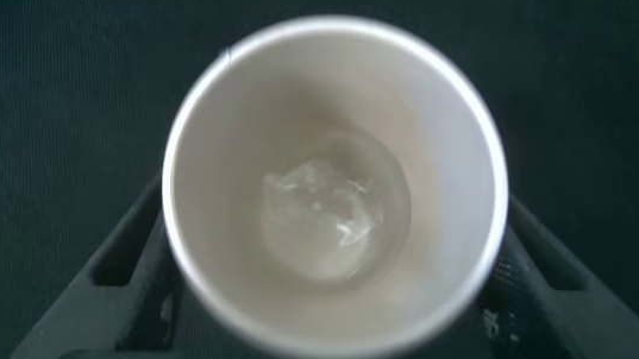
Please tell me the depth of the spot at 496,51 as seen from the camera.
20.8 centimetres.
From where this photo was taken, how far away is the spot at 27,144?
19.0 centimetres.
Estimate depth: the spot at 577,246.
18.8 centimetres.
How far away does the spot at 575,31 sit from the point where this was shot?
21.2 centimetres.
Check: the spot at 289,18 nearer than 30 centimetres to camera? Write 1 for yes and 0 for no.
1
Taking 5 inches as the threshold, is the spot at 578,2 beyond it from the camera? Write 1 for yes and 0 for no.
1
